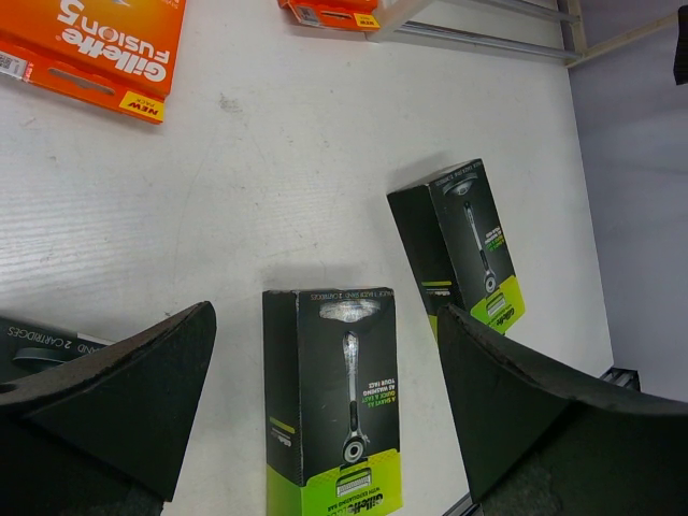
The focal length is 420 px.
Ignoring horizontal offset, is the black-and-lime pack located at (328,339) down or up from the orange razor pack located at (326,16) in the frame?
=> Down.
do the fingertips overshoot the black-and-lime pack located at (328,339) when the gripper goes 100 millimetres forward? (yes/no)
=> Yes.
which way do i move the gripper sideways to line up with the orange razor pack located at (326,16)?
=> Left.
